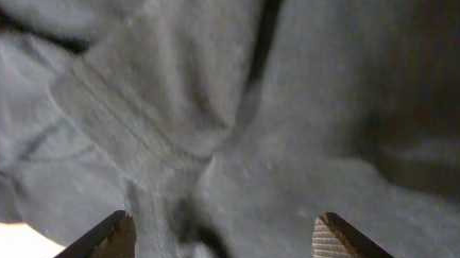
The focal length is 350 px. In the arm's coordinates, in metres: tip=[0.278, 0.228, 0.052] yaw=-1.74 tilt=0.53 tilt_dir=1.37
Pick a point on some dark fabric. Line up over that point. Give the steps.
Dark fabric: at (352, 112)
Going straight down, the gripper lands at: (297, 137)
Error right in the picture ≈ 0.019 m
Error up in the picture ≈ 0.015 m
Picture right, in the arm's axes = (cos(yaw), sin(yaw)) = (cos(-1.74), sin(-1.74)) = (-0.168, -0.986)
Picture up, in the arm's axes = (-sin(yaw), cos(yaw)) = (0.986, -0.168)
Move = error right · picture right + error up · picture up = 0.019 · (-0.168, -0.986) + 0.015 · (0.986, -0.168) = (0.012, -0.021) m
Goal = tip + move = (0.278, 0.228) + (0.012, -0.021) = (0.290, 0.207) m
Length of the move = √(0.012² + (-0.021)²) = 0.024 m
Already lined up (within 0.02 m)? 0.024 ≥ 0.02, so no
